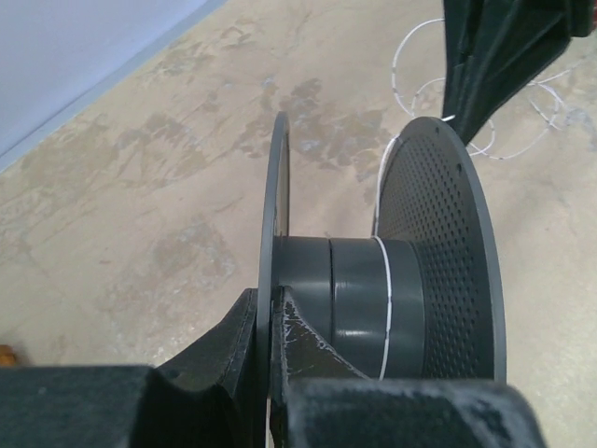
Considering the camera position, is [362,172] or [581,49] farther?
[581,49]

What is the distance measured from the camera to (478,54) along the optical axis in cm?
20.3

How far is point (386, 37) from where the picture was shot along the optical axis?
0.491 metres

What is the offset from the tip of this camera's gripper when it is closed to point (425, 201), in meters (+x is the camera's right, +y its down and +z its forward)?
(0.062, -0.036, 0.015)

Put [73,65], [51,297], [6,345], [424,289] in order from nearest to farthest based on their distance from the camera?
1. [424,289]
2. [6,345]
3. [51,297]
4. [73,65]

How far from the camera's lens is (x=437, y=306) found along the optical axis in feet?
0.490

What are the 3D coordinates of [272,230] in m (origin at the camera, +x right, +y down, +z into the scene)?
(-0.008, 0.002, 0.122)

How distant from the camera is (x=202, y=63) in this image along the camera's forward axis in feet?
1.645

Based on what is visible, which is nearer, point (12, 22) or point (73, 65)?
point (12, 22)

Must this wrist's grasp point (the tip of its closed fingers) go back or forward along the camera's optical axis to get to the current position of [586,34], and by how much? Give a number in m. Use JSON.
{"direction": "forward", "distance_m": 0.063}

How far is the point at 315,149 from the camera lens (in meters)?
0.446

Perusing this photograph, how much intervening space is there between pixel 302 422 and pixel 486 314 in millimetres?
102

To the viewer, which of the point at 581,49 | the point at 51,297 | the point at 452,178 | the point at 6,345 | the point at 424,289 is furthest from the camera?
the point at 581,49

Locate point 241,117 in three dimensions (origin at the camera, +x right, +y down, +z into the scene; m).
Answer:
(-0.067, -0.125, 0.469)

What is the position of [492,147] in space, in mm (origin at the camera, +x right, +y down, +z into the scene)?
(207, -81, 430)

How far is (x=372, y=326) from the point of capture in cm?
16.3

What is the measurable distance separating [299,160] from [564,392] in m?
0.329

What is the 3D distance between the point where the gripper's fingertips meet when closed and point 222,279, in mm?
267

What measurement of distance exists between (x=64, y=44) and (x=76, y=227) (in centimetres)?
22.1

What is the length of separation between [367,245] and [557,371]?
0.286 meters

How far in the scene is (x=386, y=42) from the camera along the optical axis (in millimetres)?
488

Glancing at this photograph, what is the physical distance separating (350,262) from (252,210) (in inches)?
10.47

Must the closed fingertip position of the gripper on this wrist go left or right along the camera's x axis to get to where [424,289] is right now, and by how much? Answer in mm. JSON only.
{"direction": "right", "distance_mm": 62}

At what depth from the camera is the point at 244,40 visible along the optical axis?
507 millimetres

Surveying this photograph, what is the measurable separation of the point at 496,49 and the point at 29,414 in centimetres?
23.2

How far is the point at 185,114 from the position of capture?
1.565ft
